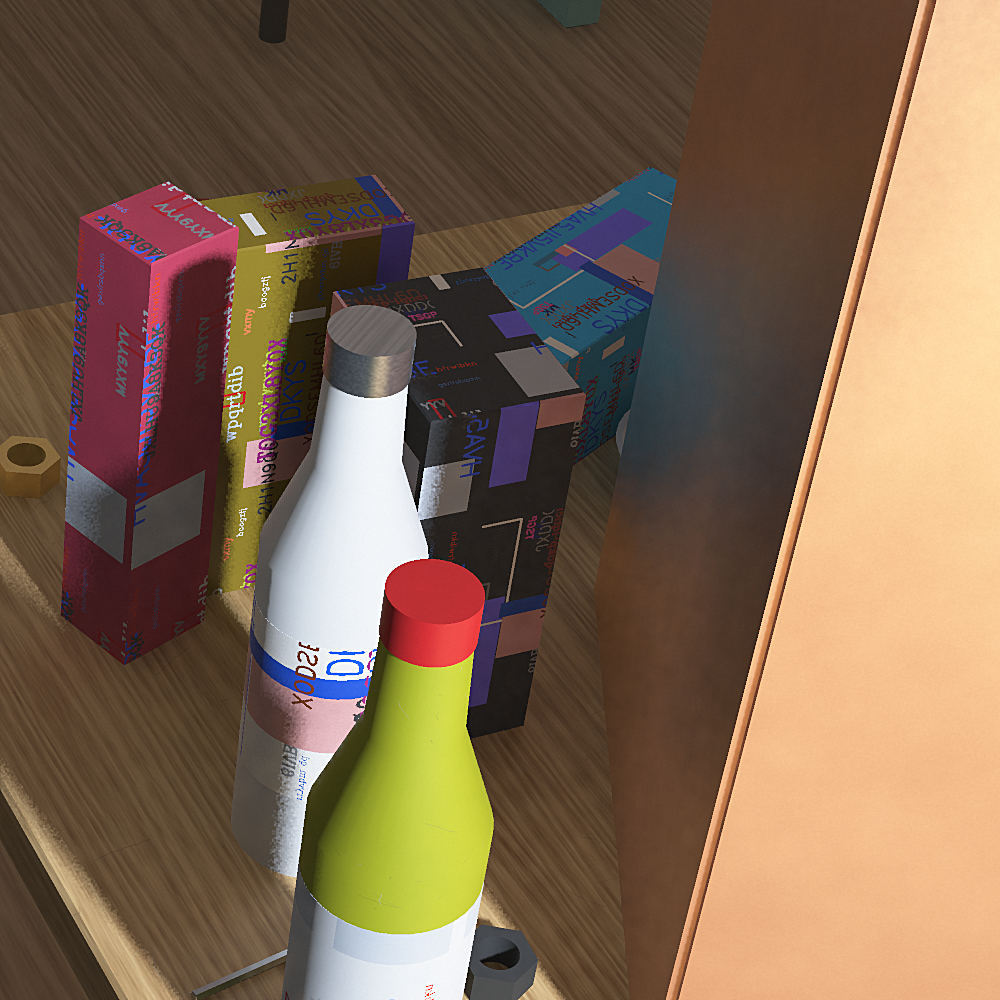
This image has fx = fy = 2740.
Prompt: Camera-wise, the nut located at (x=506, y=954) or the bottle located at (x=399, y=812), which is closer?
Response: The bottle is closer.

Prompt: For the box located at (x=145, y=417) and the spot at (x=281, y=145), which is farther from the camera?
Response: That would be the spot at (x=281, y=145).

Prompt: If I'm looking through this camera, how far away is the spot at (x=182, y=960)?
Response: Roughly 992 millimetres from the viewpoint.

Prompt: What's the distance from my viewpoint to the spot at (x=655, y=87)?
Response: I'd say 2803 millimetres.

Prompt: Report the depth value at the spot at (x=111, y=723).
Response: That's 1084 millimetres.

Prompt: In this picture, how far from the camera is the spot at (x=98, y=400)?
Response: I'd say 1049 millimetres.

